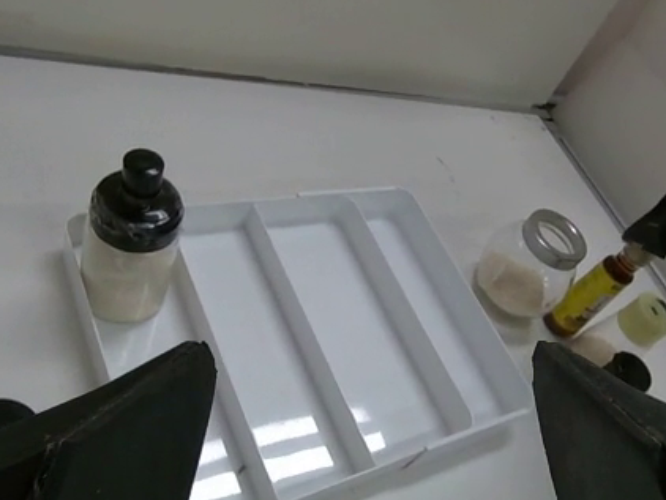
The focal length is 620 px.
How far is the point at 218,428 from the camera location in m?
0.46

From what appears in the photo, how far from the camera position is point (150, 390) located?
4.48 inches

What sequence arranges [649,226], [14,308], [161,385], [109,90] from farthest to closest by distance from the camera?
[109,90], [649,226], [14,308], [161,385]

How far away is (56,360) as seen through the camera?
1.483ft

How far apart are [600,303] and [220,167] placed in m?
0.42

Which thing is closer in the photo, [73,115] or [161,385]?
[161,385]

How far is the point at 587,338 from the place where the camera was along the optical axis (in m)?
0.63

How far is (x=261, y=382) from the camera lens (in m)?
0.49

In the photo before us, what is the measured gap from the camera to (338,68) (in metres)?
0.81

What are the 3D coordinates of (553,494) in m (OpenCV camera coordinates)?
(0.197, 0.219, 0.524)

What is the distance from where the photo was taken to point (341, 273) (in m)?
0.60

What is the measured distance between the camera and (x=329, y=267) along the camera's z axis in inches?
23.49

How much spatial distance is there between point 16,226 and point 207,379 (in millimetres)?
427

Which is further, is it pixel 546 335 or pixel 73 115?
pixel 546 335

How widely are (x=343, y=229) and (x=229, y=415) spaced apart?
0.24 m

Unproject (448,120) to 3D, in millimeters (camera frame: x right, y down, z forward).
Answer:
(162, -180, 861)

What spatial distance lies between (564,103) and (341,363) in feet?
2.39

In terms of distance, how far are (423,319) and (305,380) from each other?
15.1cm

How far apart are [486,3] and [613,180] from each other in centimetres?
35.4

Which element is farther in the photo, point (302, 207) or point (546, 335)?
point (546, 335)

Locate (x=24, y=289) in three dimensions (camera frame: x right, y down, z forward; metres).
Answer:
(-0.228, 0.030, 0.479)

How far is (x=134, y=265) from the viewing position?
433 millimetres

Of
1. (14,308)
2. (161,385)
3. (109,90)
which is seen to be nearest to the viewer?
(161,385)
